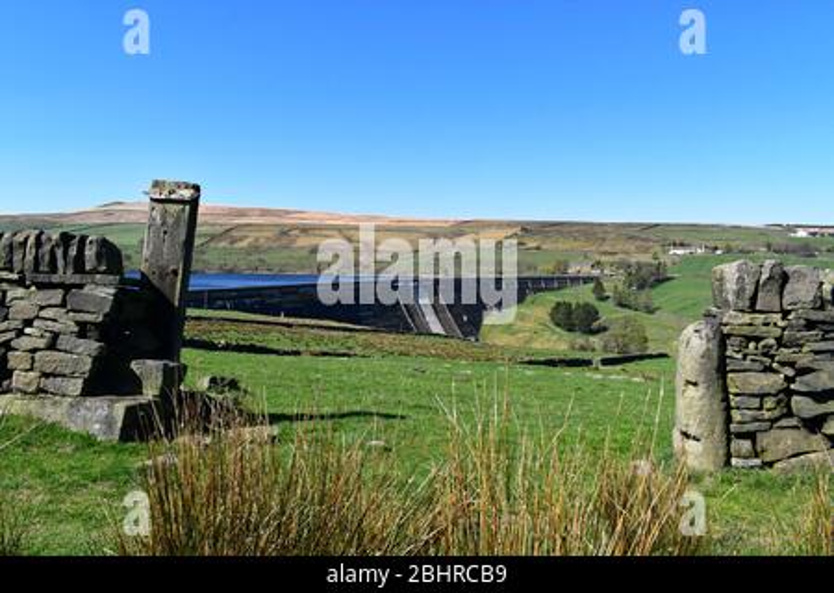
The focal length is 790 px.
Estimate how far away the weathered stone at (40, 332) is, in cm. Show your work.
Opposite edges: (23, 330), (53, 334)
Physical size ≈ 39.0 cm
Size in the image = √((53 - 23)² + (334 - 330)²) = 30 px
Depth = focal length · physical size / size in the image = 790 · 39.0 / 30 = 1027.0 cm
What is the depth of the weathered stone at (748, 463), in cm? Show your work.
Opposite edges: (730, 463), (762, 463)
Physical size ≈ 37.1 cm
Size in the image = 762 - 730 = 32 px
Depth = focal length · physical size / size in the image = 790 · 37.1 / 32 = 915.9 cm
